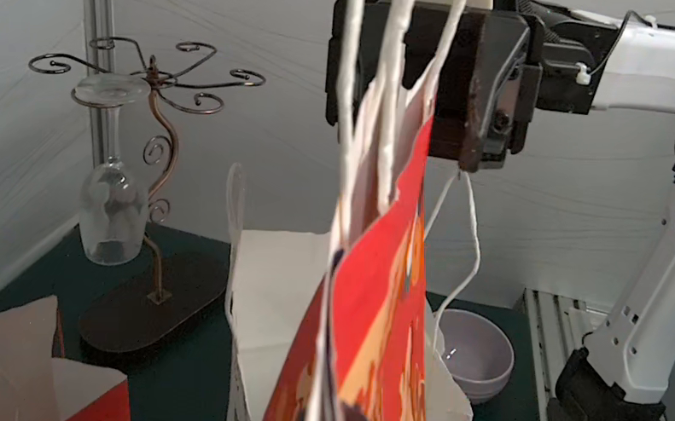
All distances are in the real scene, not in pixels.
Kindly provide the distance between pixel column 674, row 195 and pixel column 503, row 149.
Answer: About 35.8 centimetres, straight-line.
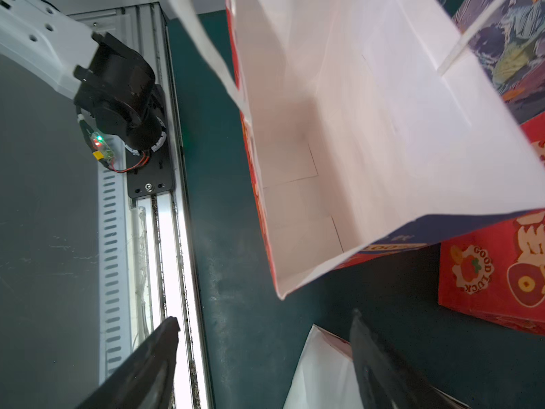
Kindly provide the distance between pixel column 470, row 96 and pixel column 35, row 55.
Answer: About 34.1 centimetres, straight-line.
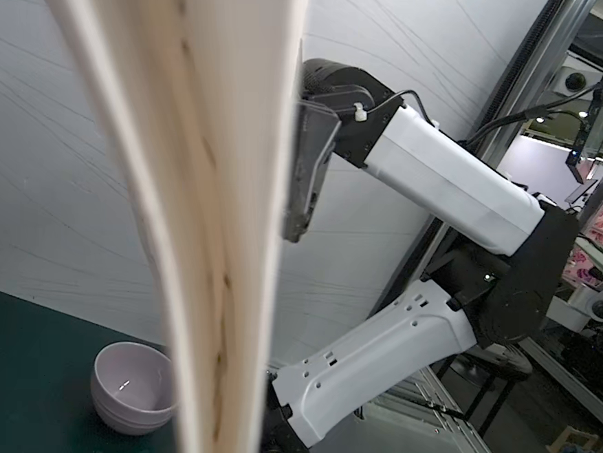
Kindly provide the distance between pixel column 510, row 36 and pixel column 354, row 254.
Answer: About 36.7 centimetres, straight-line.
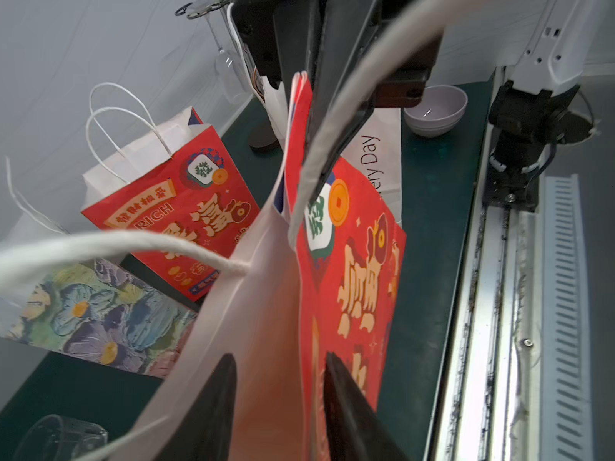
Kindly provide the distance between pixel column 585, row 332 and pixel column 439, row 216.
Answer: About 21.6 centimetres, straight-line.
